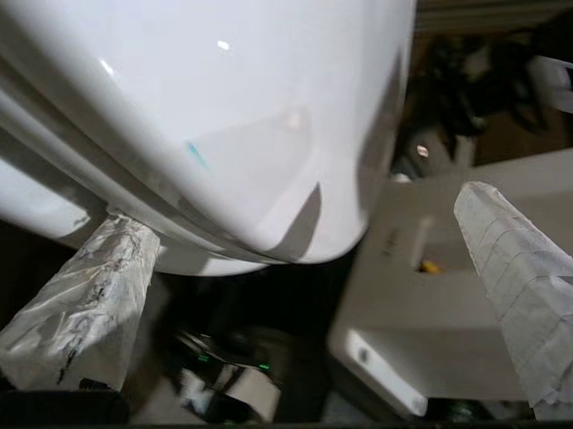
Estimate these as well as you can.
Prompt: Estimate the true distance between the point at x=444, y=55 and the point at x=550, y=69. (Unit: centimetres) Number only.
Response: 12.8

Prompt: What's the camera's distance to the point at x=490, y=352? (Unit: centimetres) Number only.
Response: 25.7

Prompt: closer one? the point at x=399, y=347 / the point at x=444, y=55
Response: point at x=399, y=347

Prompt: Which is the closer of the two, the point at x=385, y=403 or the point at x=550, y=69?
Response: point at x=385, y=403

